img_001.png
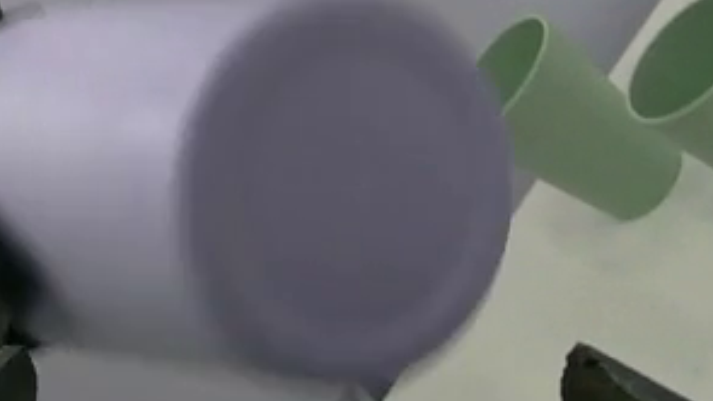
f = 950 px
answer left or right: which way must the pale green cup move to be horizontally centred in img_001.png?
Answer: left
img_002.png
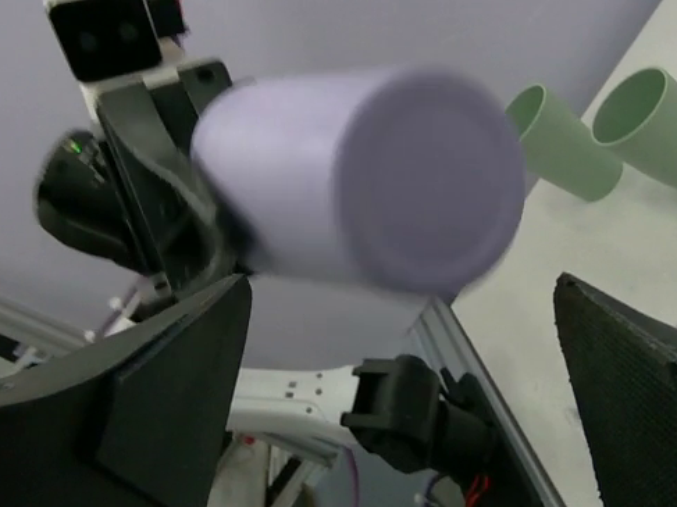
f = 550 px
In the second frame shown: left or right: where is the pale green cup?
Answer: right
